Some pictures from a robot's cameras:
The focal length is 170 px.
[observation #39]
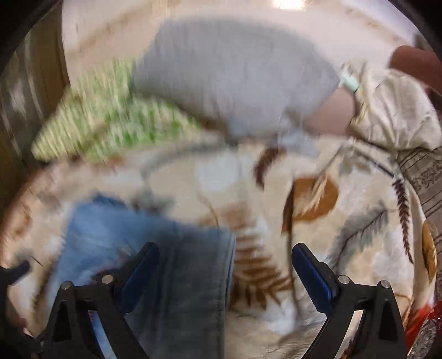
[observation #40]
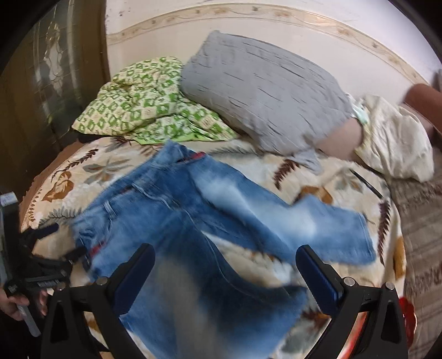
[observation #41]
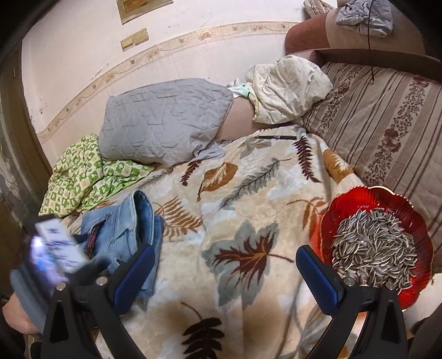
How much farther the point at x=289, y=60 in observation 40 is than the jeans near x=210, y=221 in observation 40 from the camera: 9.0 cm.
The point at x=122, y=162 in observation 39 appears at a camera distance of 34.4 cm.
